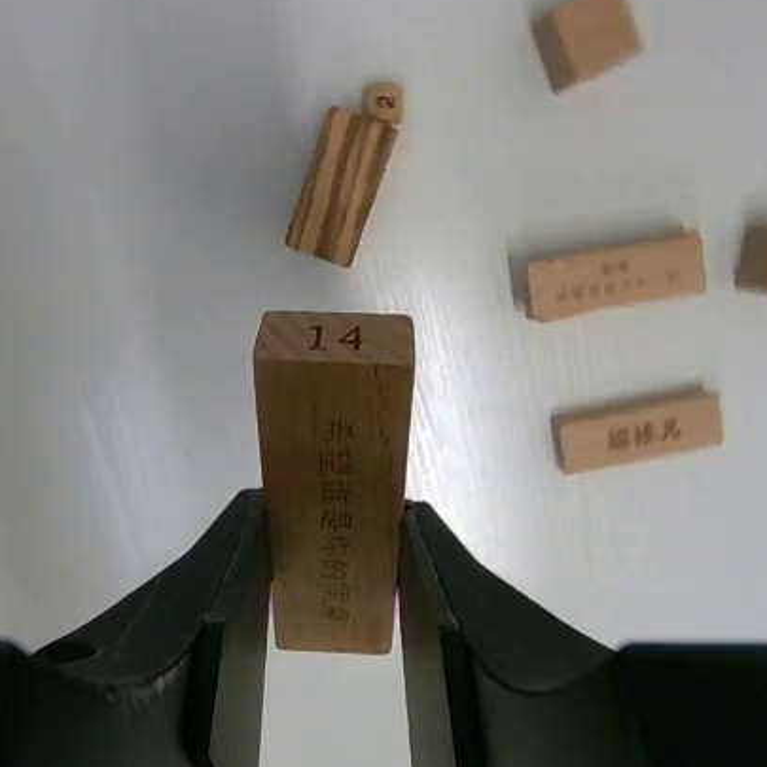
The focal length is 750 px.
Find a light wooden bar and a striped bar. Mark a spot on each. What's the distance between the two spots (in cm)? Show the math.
Light wooden bar: at (334, 453), depth ≈ 12.0 cm
Striped bar: at (341, 184), depth ≈ 30.1 cm
Difference across the image ≈ 9.7 cm
Depth difference = 30.1 - 12.0 = 18.1 cm
Distance = √(difference across the image² + depth difference²) = √(9.7² + 18.1²) = 20.5 cm
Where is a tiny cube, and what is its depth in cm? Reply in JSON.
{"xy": [381, 101], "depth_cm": 31.1}
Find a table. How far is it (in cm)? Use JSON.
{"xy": [67, 226], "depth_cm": 33.0}
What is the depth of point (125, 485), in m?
0.35
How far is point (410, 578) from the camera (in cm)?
11.7
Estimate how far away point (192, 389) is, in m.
0.34
